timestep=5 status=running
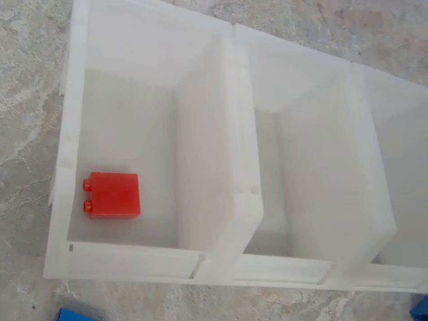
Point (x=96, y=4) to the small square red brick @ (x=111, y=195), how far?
12.4 cm
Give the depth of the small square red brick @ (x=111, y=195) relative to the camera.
21.3 cm
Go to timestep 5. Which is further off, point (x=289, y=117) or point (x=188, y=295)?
point (x=289, y=117)
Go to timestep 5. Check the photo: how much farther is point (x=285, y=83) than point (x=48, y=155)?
10.0 cm
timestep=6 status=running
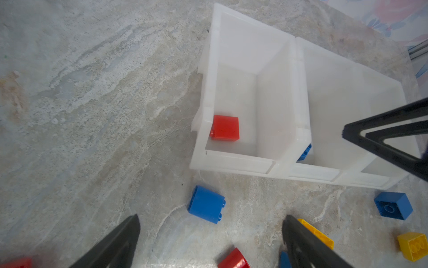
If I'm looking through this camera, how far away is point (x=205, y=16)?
27.0 cm
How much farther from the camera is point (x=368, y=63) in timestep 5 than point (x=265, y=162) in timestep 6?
30.6 cm
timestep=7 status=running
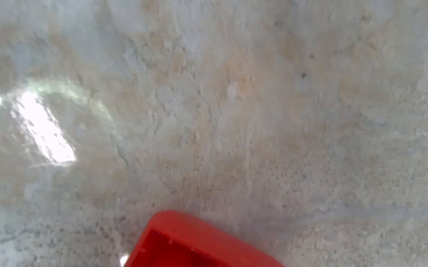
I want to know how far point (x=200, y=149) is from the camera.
10.5 cm
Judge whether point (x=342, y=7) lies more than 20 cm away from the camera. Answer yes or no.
no
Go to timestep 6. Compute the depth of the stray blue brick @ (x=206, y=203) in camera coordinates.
18.4 cm
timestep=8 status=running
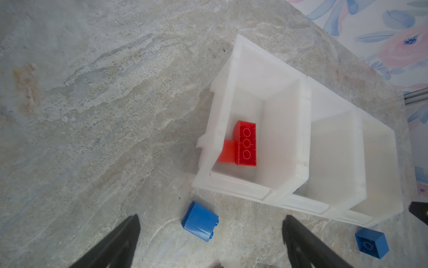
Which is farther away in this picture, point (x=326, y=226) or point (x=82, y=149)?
point (x=326, y=226)
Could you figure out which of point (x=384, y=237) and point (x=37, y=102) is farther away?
point (x=384, y=237)
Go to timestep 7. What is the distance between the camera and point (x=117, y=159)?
10.2 cm
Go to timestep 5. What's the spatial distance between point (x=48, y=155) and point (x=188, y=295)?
15.4 cm
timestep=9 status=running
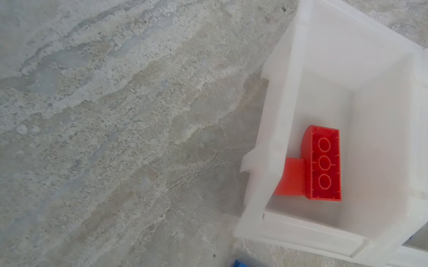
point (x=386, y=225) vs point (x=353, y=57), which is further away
point (x=353, y=57)
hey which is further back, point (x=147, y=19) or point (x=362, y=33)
point (x=147, y=19)
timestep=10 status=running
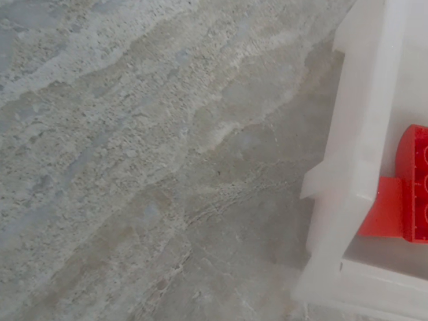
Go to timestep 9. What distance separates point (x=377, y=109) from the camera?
20.8 cm
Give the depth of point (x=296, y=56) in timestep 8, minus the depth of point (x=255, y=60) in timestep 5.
7.1 cm
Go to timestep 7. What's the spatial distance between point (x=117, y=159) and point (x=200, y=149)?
2.6 cm
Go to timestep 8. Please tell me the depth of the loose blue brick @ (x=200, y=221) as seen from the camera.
19.0 cm
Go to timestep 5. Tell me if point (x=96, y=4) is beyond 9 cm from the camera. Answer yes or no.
yes
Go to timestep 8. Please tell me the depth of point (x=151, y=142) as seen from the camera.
20.1 cm
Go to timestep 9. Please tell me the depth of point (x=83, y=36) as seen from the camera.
22.6 cm
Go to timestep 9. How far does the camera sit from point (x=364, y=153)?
20.9 cm
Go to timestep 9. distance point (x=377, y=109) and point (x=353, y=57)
5.1 cm
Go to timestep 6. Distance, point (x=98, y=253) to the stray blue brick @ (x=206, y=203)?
13.1 cm
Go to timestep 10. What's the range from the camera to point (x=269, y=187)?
21.2 cm
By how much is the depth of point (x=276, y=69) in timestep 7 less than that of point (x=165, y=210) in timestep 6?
8.1 cm
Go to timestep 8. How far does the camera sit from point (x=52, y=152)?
16.3 cm
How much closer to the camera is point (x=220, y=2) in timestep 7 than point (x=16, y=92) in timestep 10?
11.6 cm
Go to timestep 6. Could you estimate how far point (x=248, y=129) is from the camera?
24.2 cm
